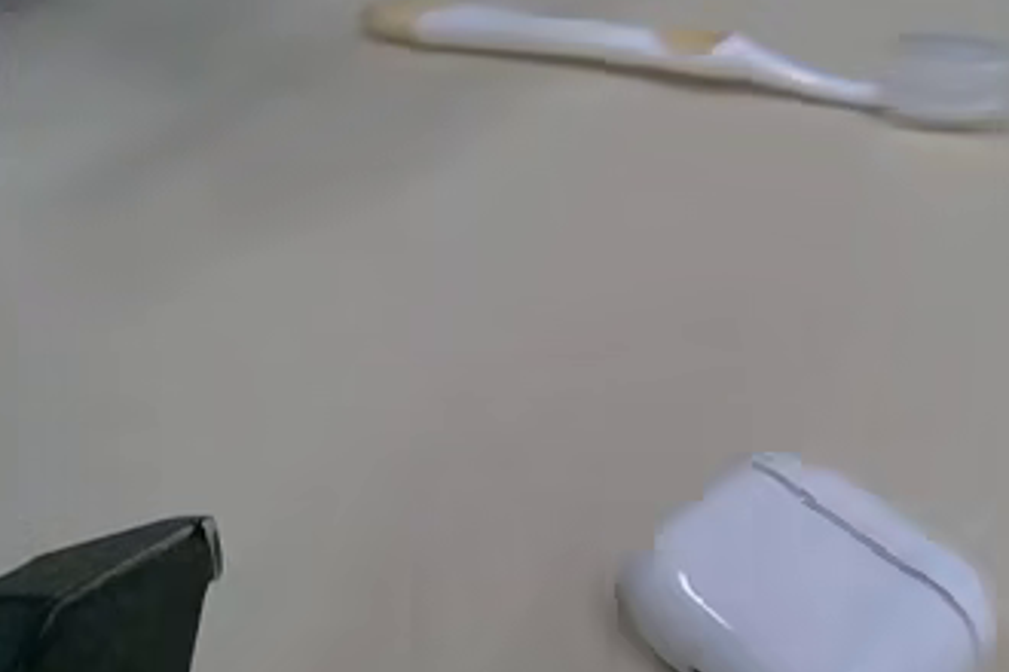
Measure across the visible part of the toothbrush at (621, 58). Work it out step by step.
Real size ≈ 17.3 cm
Endpoints: (385, 42), (1007, 86)
Size in the image = √((1007 - 385)² + (86 - 42)²) = 624 px
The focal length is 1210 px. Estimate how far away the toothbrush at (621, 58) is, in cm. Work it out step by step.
Distance = focal length · real size / size in the image = 1210 · 17.3 / 624 = 33.5 cm
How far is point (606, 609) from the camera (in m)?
0.205
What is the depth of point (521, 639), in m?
0.201
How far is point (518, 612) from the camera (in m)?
0.205
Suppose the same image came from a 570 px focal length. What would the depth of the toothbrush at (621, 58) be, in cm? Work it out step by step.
Distance = focal length · real size / size in the image = 570 · 17.3 / 624 = 15.8 cm
